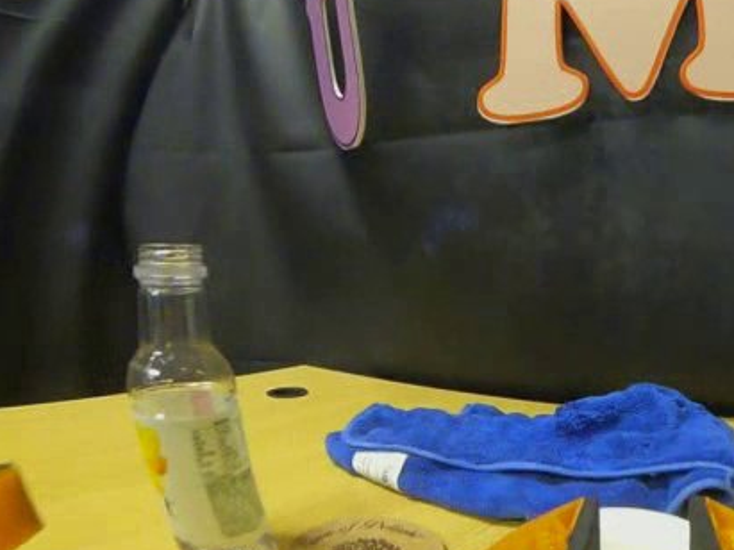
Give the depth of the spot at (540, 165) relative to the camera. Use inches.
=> 22.5 inches
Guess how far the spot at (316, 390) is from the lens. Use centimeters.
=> 79.3 centimeters
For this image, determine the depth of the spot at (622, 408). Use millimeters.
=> 392 millimeters
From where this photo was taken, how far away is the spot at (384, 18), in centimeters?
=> 71.5 centimeters
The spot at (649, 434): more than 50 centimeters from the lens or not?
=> no
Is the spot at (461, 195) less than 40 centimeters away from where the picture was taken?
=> no
